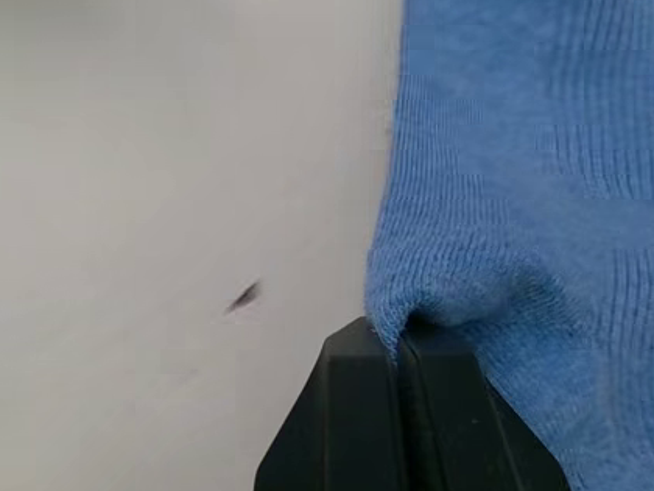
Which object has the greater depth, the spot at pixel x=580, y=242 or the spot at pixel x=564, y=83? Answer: spot at pixel x=564, y=83
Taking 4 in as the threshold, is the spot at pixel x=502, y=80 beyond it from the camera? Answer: Yes
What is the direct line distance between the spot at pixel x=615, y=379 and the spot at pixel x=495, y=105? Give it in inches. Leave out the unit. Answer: 2.7
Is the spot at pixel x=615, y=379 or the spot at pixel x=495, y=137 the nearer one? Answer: spot at pixel x=615, y=379
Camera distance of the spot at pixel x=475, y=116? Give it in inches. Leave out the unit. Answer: 5.5
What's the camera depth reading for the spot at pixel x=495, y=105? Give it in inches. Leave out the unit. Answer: 5.6
